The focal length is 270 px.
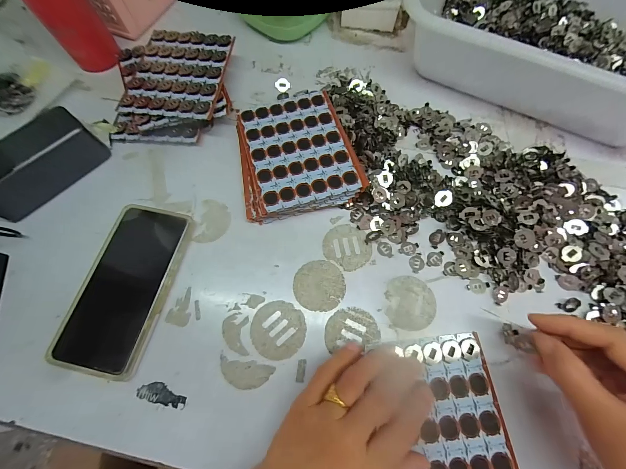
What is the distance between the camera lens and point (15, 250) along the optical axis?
300 millimetres

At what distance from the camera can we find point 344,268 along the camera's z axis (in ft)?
0.950

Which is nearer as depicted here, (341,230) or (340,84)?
(341,230)

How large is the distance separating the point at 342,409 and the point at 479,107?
1.370 ft

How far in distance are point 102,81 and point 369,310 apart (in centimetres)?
49.8

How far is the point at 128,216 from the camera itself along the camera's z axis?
30.1 cm

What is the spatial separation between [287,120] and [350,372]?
0.285 metres

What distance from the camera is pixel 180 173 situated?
330mm

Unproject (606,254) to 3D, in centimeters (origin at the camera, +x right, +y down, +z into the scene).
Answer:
(30.0, 2.0, 27.3)

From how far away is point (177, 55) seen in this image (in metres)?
0.360

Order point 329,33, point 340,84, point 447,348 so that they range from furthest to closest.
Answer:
1. point 329,33
2. point 340,84
3. point 447,348

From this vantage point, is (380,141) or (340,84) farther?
(340,84)

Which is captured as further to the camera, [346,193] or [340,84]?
[340,84]

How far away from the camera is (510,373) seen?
0.828 ft

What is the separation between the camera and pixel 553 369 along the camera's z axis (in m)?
0.201

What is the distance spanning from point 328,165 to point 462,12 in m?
0.379

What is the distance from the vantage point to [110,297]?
0.974ft

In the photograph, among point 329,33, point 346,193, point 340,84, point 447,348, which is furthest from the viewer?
point 329,33

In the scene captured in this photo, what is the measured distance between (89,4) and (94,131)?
0.196 meters

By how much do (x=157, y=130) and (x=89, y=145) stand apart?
0.077 metres

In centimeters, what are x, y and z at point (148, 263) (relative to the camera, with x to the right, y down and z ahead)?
(-20.8, 3.7, 33.6)

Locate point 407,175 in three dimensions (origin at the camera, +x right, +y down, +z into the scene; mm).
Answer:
(112, -69, 315)

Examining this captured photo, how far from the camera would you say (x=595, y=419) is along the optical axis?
178mm
